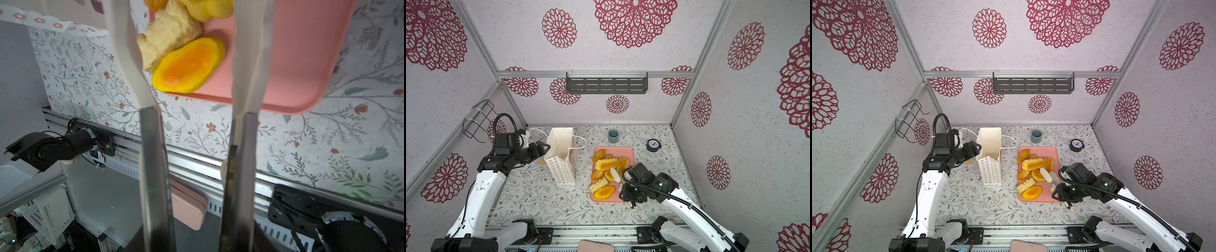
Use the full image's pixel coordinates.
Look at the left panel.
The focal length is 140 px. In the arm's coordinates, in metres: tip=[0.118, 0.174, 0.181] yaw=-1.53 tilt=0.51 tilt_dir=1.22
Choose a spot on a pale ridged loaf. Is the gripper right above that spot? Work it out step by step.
Pale ridged loaf: at (170, 36)
Going straight down, the gripper lands at: (244, 129)
Error right in the picture ≈ -0.092 m
Error up in the picture ≈ 0.125 m
Picture right, in the arm's axes = (cos(yaw), sin(yaw)) = (cos(-1.53), sin(-1.53)) = (0.041, -0.999)
Picture up, in the arm's axes = (-sin(yaw), cos(yaw)) = (0.999, 0.041)
Move = error right × picture right + error up × picture up = -0.092 × (0.041, -0.999) + 0.125 × (0.999, 0.041) = (0.121, 0.097) m
Target = tip + move = (0.118, 0.174) + (0.121, 0.097) = (0.239, 0.271) m
Length of the move = √(0.121² + 0.097²) = 0.155 m
Lined up (within 0.02 m)? 0.155 ≥ 0.02, so no
